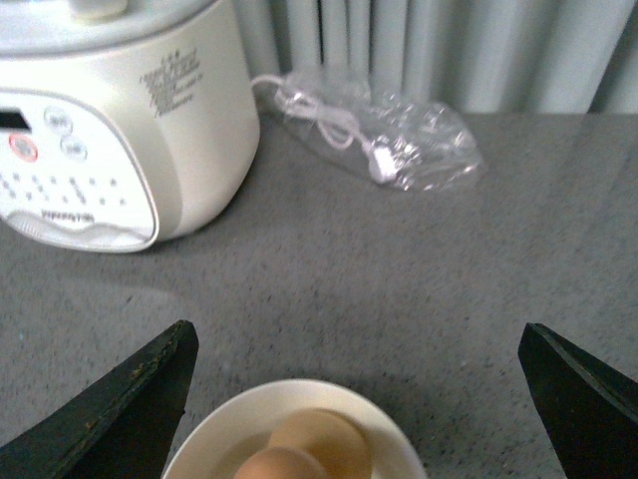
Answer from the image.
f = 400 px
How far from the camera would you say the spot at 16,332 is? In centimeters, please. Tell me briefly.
The distance between the lens and the spot at 16,332 is 28.8 cm.
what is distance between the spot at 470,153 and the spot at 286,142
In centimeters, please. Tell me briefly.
From the spot at 470,153 to the spot at 286,142 it is 19.9 cm.
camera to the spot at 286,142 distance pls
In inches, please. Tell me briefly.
From where the picture was taken, the spot at 286,142 is about 17.8 in away.
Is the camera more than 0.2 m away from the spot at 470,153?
Yes.
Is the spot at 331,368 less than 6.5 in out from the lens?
No.
